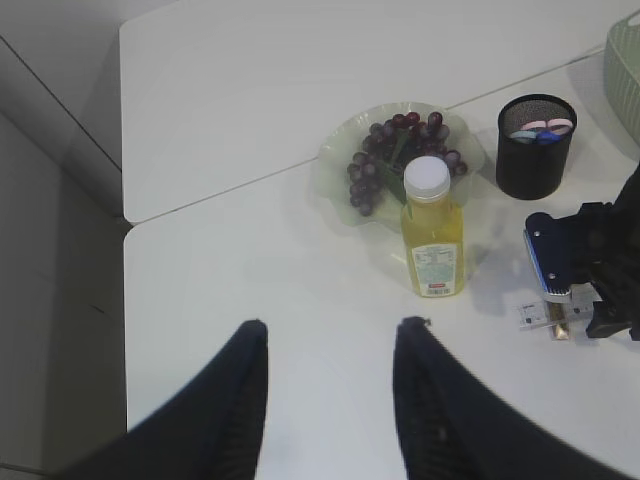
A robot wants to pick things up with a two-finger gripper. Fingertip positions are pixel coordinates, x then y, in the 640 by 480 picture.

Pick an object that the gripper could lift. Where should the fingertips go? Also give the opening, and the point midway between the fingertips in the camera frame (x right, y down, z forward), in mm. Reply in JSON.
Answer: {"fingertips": [[494, 128], [578, 133]], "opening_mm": 90, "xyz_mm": [250, -109, 577]}

